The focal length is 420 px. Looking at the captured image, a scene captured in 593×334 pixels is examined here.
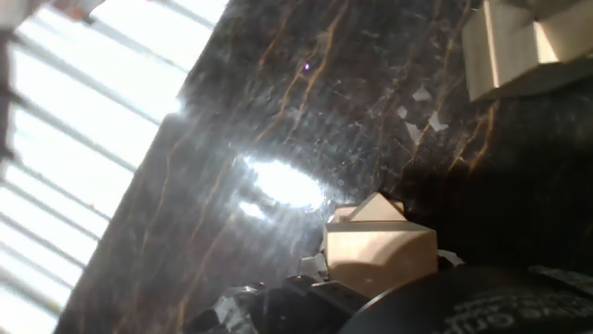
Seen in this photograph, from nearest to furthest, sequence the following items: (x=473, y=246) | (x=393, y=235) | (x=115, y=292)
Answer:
(x=393, y=235)
(x=473, y=246)
(x=115, y=292)

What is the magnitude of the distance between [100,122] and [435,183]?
289mm

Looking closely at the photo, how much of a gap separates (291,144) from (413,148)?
0.100 metres

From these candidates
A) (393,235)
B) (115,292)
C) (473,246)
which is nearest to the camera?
(393,235)

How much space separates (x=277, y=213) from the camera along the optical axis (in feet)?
1.144

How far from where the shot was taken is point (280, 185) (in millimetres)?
349

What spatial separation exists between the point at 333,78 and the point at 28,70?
0.889ft

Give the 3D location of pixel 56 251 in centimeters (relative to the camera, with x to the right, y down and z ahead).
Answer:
(-21.3, 7.1, 36.4)

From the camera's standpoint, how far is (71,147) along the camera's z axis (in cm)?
36.8

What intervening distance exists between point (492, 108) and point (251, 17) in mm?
213

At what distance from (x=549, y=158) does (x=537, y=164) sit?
11 mm

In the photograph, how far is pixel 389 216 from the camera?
0.793ft

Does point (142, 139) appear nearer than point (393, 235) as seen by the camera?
No

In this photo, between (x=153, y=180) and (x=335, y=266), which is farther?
(x=153, y=180)

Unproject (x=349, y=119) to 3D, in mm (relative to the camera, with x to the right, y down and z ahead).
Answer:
(39, -42, 347)

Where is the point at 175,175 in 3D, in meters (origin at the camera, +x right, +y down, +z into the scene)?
(-0.108, 0.005, 0.357)

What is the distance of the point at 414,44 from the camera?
0.347 m

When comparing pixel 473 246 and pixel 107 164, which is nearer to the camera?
pixel 473 246

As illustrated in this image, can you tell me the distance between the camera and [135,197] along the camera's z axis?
0.359 meters

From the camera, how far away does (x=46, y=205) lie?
367 millimetres

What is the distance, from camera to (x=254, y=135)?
0.353 m

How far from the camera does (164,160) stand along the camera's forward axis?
1.177 ft

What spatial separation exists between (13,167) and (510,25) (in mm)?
408
